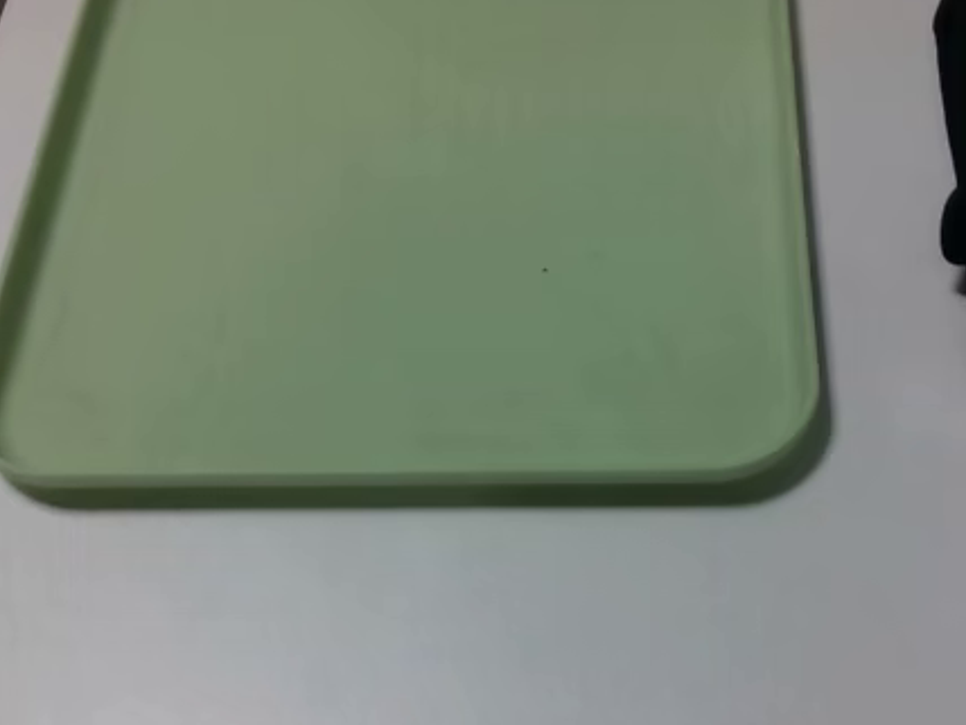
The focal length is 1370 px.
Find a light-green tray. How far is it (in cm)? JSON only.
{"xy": [389, 217], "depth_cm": 47.9}
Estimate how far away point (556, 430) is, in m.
0.427
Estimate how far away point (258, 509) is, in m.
0.421
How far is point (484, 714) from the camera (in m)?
0.381
